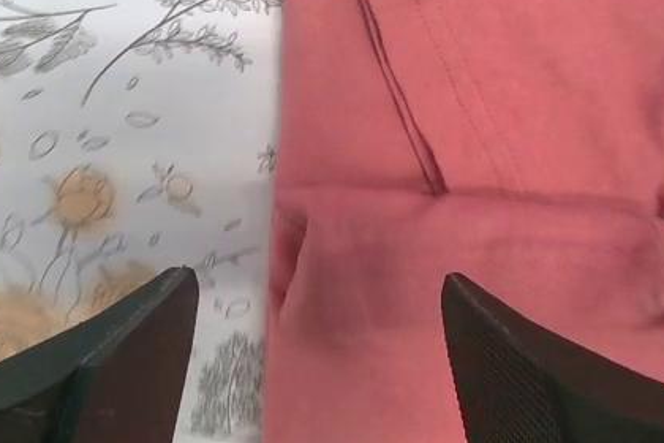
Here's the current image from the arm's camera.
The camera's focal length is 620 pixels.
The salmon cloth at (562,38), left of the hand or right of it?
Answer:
Hmm, right.
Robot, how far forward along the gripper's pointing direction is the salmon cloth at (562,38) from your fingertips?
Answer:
It's 8.3 centimetres.
